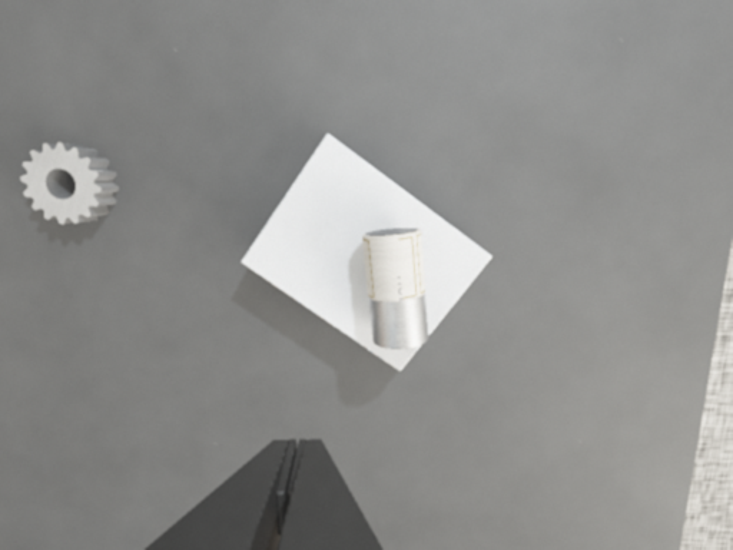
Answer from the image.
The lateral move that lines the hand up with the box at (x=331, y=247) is 0.3 centimeters right.
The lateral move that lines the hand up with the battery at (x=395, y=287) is 3.1 centimeters right.
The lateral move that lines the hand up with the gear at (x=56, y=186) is 13.8 centimeters left.
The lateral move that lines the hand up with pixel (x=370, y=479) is 2.2 centimeters right.
